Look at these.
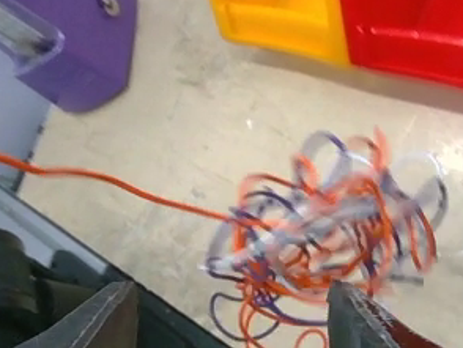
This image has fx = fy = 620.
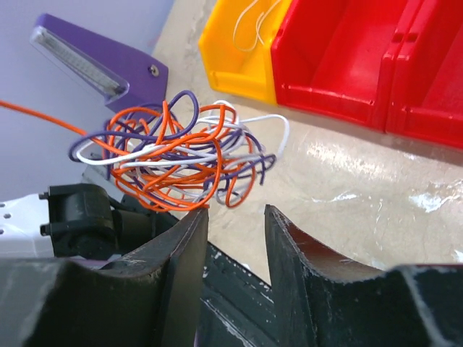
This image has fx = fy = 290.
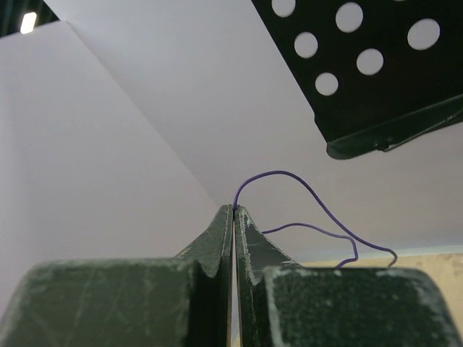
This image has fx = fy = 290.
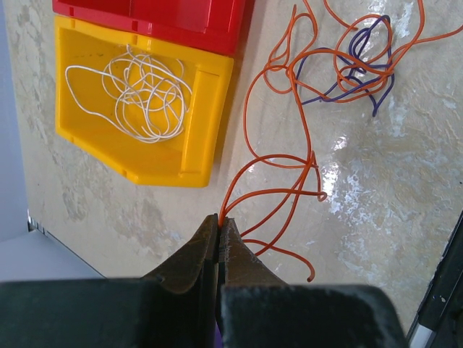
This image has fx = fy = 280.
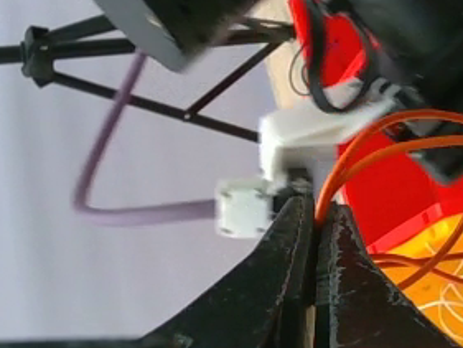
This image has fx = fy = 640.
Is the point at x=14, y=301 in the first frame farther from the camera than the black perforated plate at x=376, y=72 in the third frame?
yes
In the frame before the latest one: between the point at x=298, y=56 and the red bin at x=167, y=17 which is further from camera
red bin at x=167, y=17
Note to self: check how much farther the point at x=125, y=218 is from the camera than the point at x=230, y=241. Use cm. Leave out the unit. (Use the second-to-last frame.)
30.6
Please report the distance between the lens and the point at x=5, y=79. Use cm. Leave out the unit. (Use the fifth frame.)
91.3
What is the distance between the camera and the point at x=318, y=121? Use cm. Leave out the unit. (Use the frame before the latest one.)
22.7
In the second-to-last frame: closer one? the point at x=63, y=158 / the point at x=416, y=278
point at x=416, y=278
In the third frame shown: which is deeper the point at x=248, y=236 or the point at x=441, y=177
point at x=441, y=177
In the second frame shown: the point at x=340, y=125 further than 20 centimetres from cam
yes
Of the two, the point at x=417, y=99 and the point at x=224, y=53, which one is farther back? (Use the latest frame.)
point at x=224, y=53
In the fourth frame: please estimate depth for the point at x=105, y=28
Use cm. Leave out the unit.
23.0
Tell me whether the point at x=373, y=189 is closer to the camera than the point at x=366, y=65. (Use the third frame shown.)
no
